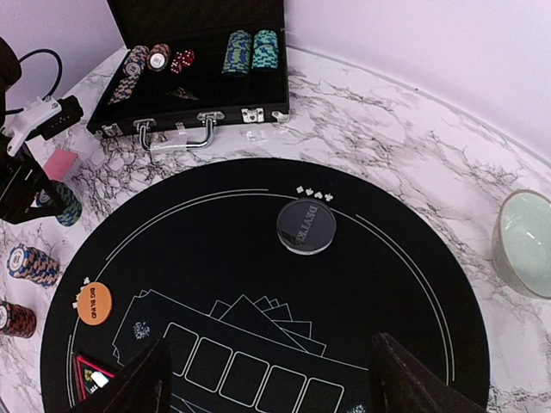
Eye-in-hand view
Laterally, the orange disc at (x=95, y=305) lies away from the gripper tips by 7 inches to the left.
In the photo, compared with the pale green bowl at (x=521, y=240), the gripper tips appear lower.
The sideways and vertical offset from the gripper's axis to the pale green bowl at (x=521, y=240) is 11 inches to the right and 2 inches down.
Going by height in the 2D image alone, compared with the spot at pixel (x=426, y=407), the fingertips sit higher.
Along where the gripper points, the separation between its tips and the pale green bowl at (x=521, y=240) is 5 inches.
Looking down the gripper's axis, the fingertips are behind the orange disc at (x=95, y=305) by 5 inches.
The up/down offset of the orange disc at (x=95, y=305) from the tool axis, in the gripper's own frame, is 5 inches down.
